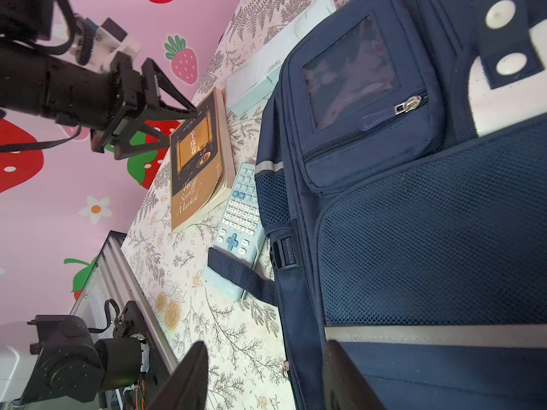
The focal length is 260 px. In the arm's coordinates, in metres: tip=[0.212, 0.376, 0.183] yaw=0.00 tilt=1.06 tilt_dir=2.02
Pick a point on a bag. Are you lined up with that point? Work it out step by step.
Bag: at (457, 249)
Going straight down, the gripper lands at: (363, 348)
Offset right in the picture ≈ 0.066 m
Offset up in the picture ≈ 0.049 m
Picture right, in the arm's axes = (cos(yaw), sin(yaw)) = (cos(0.00), sin(0.00)) = (1.000, 0.000)
Picture up, in the arm's axes = (-sin(yaw), cos(yaw)) = (0.000, 1.000)
Move = offset right * picture right + offset up * picture up = 0.066 * (1.000, 0.000) + 0.049 * (0.000, 1.000) = (0.066, 0.049) m
Goal = tip + move = (0.212, 0.376) + (0.066, 0.049) = (0.278, 0.425) m
Length of the move = sqrt(0.066^2 + 0.049^2) = 0.082 m
Lined up (within 0.02 m)? 0.082 >= 0.02, so no
